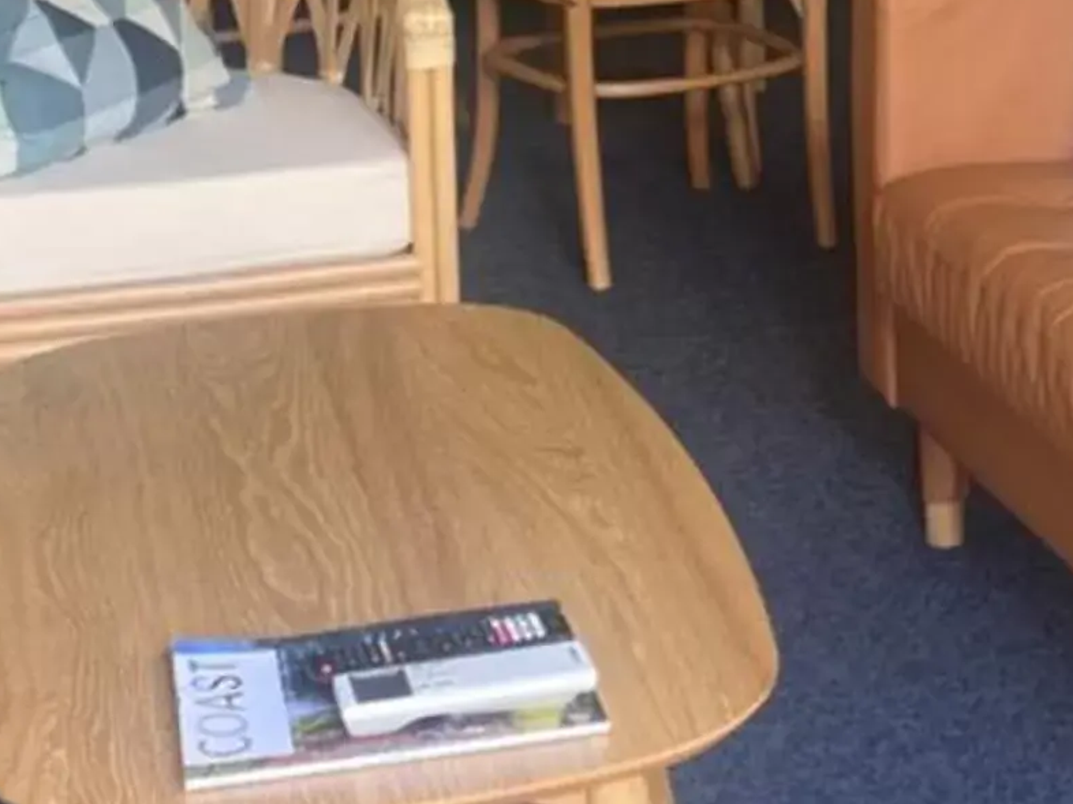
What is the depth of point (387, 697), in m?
2.10
